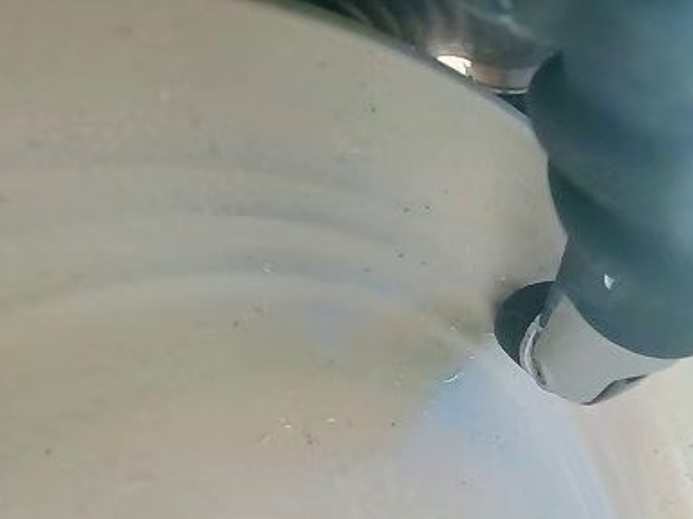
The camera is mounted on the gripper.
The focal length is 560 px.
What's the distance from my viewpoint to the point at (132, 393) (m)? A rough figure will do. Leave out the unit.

0.10

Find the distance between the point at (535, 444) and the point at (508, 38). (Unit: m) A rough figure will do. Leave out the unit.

0.08

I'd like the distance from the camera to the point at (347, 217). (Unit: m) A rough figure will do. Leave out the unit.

0.10

